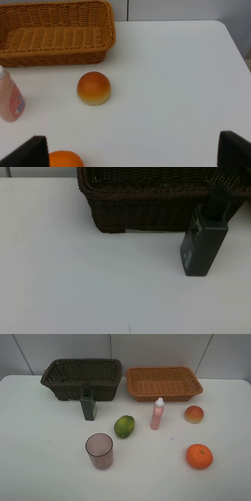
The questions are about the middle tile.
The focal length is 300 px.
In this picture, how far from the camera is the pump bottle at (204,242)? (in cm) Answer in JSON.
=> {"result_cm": 42.0}
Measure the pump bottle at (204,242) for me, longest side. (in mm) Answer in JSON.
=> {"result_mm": 142}
